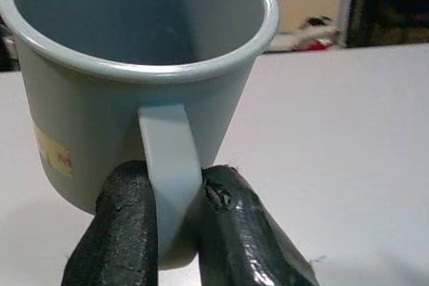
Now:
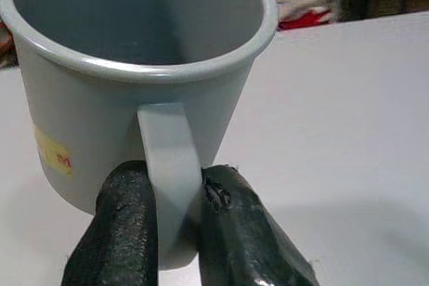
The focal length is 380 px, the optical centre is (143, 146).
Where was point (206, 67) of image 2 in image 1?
moved
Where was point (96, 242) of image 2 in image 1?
on the gripper
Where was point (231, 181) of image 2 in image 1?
on the gripper
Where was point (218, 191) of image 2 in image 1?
on the gripper
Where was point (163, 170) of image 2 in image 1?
moved
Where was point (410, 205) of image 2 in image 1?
[322, 184]
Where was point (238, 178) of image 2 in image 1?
on the gripper
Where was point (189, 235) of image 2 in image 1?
on the gripper
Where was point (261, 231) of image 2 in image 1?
on the gripper
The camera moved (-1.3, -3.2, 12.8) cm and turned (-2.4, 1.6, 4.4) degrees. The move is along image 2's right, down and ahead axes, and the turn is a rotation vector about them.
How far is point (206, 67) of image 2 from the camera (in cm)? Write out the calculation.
Match in image 1: it moved, so can't triangulate
Depth by eye ≈ 8.8 cm
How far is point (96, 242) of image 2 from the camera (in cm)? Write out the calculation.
Match in image 1: it moves with the camera, so can't triangulate
Depth by eye ≈ 6.7 cm
